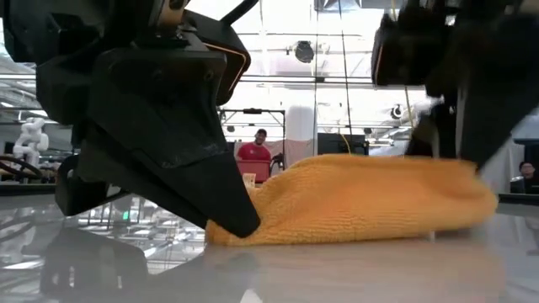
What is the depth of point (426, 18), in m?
0.20
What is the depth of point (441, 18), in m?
0.20
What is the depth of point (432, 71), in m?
0.22
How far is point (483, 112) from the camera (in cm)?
14.7
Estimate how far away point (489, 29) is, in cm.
15.1
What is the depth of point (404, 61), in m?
0.22
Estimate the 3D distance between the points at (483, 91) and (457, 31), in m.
0.04
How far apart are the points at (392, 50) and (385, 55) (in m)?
0.006
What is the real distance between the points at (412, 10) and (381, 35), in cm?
2.5
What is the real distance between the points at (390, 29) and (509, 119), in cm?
10.7
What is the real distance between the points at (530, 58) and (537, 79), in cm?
1.3
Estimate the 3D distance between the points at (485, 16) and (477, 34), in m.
0.07
